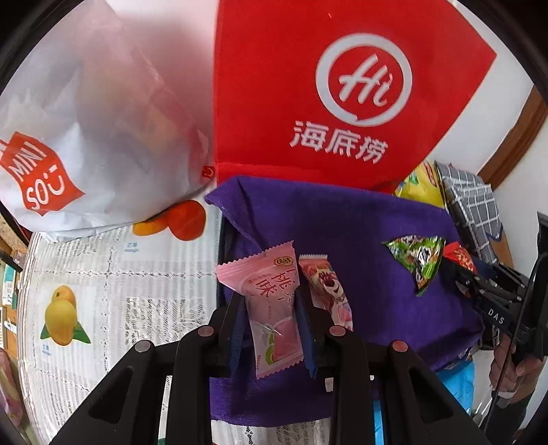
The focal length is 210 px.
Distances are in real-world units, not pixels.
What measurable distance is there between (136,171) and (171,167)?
38 mm

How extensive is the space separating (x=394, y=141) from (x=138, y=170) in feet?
0.75

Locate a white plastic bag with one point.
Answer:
[96, 130]

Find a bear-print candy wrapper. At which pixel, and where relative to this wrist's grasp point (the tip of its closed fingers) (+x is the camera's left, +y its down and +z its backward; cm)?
(328, 291), offset (-4.7, 0.9, -3.1)

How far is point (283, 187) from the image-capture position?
20.3cm

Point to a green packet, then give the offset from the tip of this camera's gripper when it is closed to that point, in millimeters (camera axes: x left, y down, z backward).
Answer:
(415, 259), offset (-157, -10, -57)

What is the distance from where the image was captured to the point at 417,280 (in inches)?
7.64

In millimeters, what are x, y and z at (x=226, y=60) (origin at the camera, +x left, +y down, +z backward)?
(28, -115, -98)

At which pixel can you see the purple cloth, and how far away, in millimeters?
(342, 225), 224 millimeters

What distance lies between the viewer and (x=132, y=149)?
12.0 cm

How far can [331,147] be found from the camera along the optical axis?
17.3 cm

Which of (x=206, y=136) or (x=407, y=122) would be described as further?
(x=206, y=136)

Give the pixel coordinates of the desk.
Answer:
(109, 291)

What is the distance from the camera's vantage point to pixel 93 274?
6.00 inches

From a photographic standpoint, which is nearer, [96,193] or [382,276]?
[96,193]

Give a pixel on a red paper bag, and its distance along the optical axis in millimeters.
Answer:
(342, 92), 123 millimeters

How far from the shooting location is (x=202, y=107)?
0.21 metres

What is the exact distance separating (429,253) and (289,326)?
17.1 centimetres

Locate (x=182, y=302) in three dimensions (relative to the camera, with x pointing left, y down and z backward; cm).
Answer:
(7.5, 5.6, -16.3)

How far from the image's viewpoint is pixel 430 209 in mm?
239

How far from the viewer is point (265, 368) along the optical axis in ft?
0.35

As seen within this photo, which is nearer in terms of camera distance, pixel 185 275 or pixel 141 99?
pixel 141 99

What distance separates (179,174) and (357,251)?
0.649 feet
